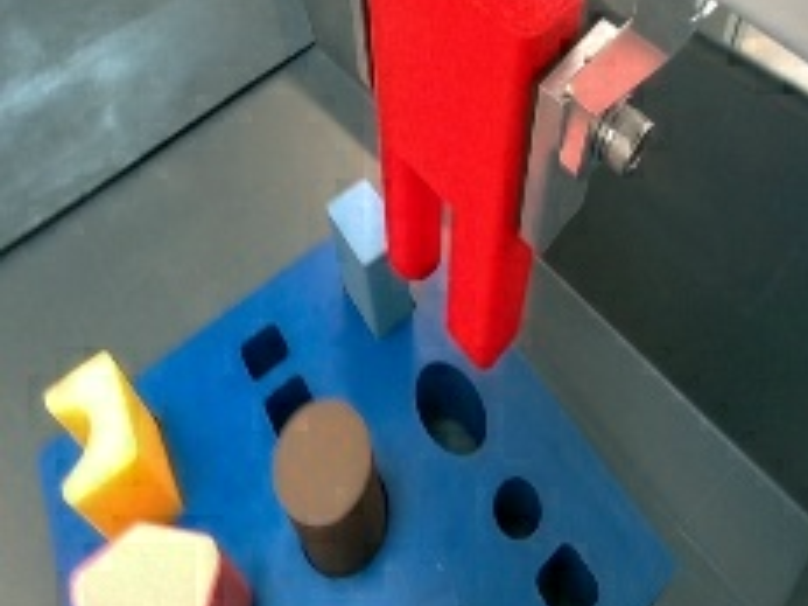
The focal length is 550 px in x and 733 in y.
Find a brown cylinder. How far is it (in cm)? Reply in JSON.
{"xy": [327, 481], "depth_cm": 21.7}
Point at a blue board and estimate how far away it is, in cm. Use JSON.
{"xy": [547, 576], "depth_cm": 26.2}
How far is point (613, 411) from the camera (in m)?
0.333
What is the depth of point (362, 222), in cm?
28.5
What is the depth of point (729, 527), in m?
0.296
